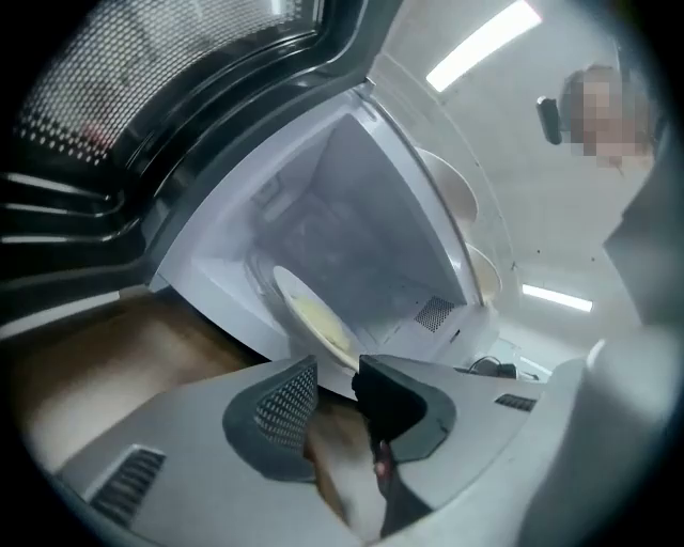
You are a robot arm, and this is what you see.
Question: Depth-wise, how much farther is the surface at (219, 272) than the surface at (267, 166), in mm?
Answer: 21 mm

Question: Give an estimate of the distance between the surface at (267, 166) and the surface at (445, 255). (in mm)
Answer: 197 mm

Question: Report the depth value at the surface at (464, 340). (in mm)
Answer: 203 mm

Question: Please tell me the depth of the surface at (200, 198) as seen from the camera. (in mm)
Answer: 75 mm

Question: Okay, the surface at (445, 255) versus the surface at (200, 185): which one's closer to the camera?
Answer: The surface at (200, 185)

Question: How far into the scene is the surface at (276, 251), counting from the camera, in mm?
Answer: 347 mm

